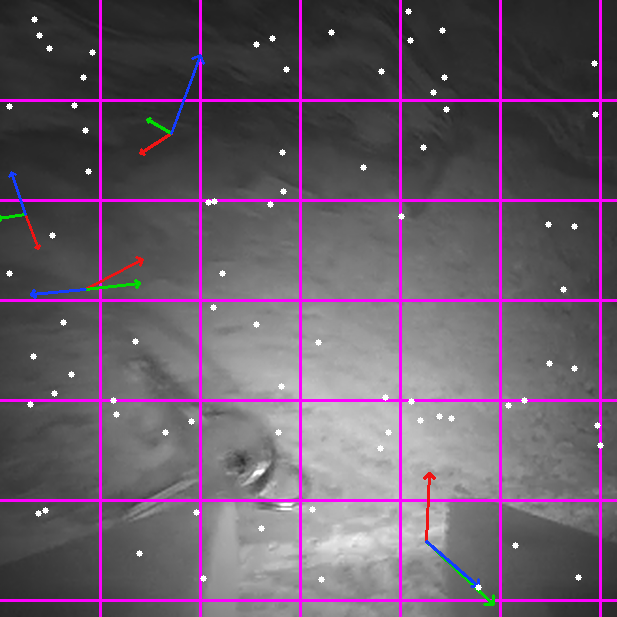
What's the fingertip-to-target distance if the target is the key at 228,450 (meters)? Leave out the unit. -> 0.049
